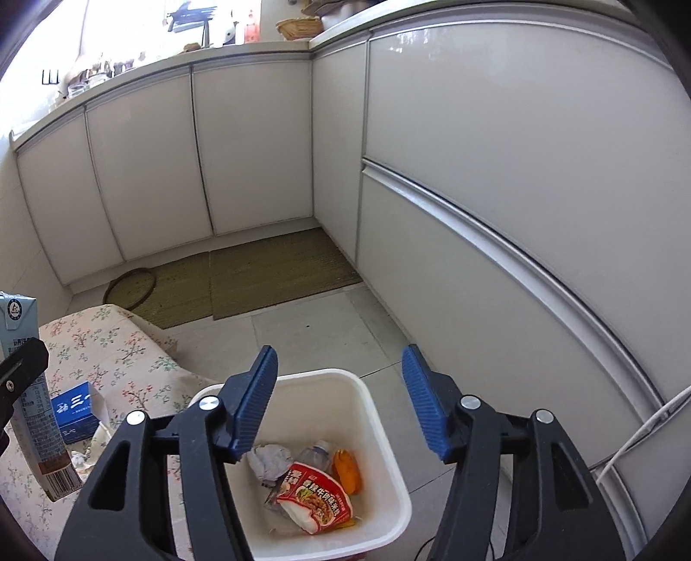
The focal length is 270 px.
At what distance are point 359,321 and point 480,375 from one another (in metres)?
0.40

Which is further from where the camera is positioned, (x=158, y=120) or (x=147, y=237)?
(x=147, y=237)

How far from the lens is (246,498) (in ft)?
0.99

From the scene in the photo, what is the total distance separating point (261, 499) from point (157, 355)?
311mm

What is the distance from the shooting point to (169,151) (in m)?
0.65

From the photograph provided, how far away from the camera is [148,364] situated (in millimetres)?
312

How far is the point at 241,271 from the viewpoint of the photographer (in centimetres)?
88.5

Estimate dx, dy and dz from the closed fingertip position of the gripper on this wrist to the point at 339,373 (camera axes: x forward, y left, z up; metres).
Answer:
(0.181, 0.002, -0.069)

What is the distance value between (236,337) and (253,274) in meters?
0.27

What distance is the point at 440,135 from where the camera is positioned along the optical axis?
336 mm

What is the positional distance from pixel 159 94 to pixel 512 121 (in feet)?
2.99

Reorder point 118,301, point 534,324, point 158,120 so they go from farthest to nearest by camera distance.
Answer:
point 118,301
point 158,120
point 534,324

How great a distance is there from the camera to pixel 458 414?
0.07m

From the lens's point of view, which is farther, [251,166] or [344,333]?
[251,166]

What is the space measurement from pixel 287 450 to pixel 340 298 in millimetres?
484

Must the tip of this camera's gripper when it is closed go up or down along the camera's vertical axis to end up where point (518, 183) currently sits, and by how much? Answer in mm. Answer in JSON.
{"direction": "up", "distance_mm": 157}

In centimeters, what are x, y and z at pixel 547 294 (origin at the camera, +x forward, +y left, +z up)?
(24.3, -24.4, -1.1)

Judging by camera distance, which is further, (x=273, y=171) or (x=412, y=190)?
(x=273, y=171)

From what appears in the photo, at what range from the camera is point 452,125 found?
30.7 centimetres

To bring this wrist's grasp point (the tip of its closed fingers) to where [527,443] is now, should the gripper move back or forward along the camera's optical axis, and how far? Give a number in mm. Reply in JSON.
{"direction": "back", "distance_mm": 75}

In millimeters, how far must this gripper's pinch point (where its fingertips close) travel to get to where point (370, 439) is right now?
205

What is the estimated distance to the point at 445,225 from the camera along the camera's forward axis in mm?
384

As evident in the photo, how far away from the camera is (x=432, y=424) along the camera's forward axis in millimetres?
73

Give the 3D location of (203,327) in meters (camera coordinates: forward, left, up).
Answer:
(0.691, 0.392, -0.121)

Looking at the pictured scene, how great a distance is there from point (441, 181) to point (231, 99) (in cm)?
71.2

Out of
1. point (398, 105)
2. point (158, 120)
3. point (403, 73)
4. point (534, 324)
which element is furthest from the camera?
point (158, 120)

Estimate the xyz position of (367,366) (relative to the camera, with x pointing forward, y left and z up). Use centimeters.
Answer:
(61.9, -6.7, -19.5)
